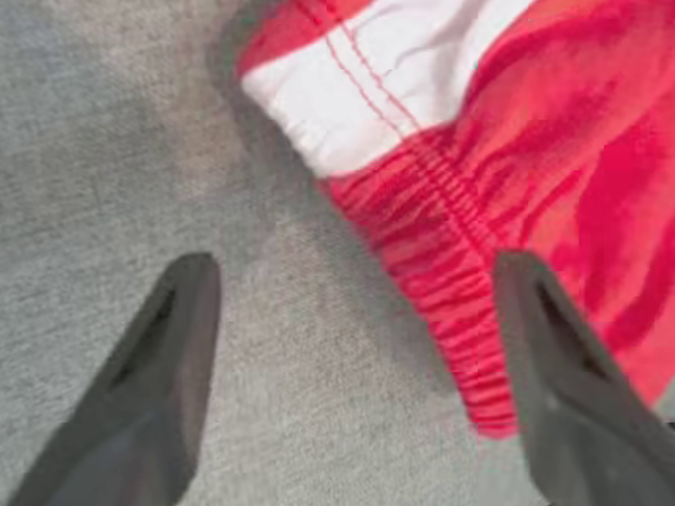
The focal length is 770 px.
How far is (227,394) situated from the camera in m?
0.175

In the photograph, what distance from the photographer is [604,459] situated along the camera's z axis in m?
0.074

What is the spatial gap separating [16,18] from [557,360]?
0.097 metres

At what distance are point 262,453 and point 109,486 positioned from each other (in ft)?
0.399

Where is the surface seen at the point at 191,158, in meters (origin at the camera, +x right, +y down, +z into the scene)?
(-0.028, -0.018, 0.149)

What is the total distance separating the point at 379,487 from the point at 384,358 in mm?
47

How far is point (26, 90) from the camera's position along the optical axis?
12.7 centimetres

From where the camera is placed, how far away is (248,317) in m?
0.170

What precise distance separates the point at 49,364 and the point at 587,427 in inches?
4.09

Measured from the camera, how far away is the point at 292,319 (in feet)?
0.587

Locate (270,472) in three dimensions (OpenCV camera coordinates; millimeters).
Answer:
(-16, 54, 195)

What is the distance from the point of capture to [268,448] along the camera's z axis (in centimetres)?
19.1

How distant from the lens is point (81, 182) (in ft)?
0.450

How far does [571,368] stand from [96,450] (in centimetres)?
4.9

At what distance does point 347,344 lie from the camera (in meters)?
0.195

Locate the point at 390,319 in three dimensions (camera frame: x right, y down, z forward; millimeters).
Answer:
(14, 17, 201)

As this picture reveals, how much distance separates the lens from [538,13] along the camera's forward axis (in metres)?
0.149
